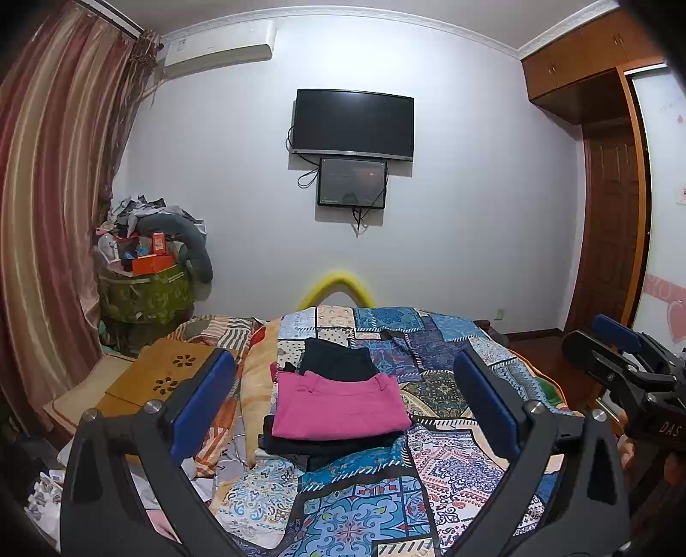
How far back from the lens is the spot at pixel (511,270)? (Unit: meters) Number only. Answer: 1.73
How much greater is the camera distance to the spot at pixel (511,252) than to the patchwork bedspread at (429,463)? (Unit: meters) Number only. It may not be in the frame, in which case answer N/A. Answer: 1.38
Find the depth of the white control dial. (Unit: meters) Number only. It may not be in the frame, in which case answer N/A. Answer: N/A
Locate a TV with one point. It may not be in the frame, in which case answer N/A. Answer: (353,122)
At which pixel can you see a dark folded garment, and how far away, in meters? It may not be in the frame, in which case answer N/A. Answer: (326,448), 0.41 meters
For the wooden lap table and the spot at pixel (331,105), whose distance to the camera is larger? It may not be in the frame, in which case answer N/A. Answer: spot at pixel (331,105)
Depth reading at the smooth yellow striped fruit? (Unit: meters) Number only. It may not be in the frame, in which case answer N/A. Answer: N/A
